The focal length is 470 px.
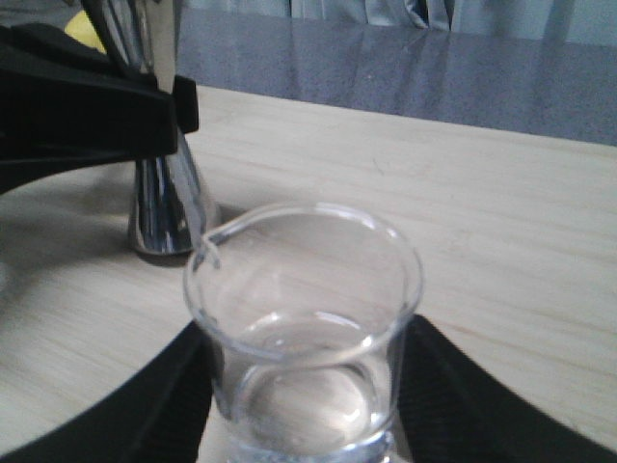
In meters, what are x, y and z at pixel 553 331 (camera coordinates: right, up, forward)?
(0.081, -0.037, 0.159)

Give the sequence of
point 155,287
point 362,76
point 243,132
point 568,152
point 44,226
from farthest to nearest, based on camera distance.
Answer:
1. point 362,76
2. point 243,132
3. point 568,152
4. point 44,226
5. point 155,287

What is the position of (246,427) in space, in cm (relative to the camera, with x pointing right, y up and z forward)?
(-1.8, -5.7, 13.0)

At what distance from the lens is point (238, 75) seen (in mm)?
471

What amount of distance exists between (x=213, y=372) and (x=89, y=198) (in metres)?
0.17

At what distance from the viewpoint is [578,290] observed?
0.574ft

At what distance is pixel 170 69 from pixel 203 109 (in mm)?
179

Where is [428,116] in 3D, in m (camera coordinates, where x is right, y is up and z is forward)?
(0.091, 0.082, 0.371)

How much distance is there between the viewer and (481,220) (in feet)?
0.70

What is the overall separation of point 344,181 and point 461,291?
95 mm

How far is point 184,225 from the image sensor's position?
0.632ft

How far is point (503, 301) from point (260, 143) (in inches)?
6.94

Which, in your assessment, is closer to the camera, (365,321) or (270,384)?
(270,384)

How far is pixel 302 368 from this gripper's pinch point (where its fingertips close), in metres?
0.03

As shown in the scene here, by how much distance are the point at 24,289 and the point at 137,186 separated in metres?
0.06

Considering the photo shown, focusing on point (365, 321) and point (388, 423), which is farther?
point (365, 321)

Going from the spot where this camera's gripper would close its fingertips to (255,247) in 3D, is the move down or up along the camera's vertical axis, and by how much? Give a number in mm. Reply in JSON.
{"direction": "up", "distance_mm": 21}

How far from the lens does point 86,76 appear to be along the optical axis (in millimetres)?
163

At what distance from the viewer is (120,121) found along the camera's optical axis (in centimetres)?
16.6

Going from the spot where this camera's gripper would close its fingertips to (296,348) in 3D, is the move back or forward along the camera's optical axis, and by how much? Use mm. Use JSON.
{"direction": "forward", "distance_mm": 36}

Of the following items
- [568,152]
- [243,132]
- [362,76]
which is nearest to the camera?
[568,152]

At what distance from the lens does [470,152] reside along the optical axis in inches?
10.72

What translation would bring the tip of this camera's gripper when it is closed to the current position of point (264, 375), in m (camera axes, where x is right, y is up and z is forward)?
(-0.015, -0.015, 0.026)

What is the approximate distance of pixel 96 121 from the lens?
165 mm

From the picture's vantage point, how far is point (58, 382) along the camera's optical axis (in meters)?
0.15

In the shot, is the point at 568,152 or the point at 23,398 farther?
the point at 568,152

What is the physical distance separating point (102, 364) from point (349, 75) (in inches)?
14.81
